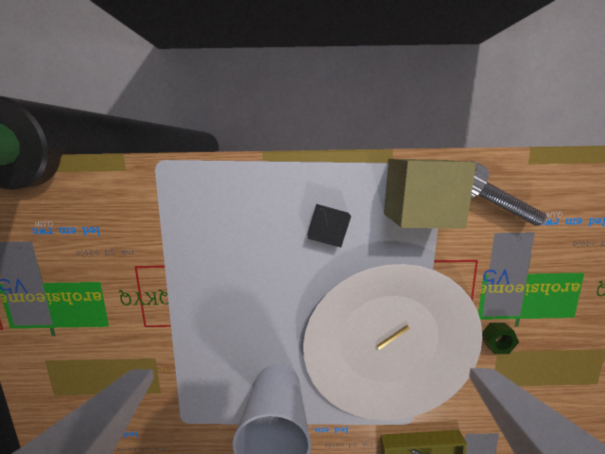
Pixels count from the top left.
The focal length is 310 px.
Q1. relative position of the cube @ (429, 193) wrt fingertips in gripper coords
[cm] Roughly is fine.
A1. About 11 centimetres right, 3 centimetres up and 18 centimetres forward.

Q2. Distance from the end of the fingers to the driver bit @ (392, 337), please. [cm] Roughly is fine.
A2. The driver bit @ (392, 337) is 29 centimetres away.

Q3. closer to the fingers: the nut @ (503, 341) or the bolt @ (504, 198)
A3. Pretty sure it's the bolt.

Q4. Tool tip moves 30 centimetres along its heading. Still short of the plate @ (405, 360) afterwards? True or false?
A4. False.

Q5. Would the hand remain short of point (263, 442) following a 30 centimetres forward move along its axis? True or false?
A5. False.

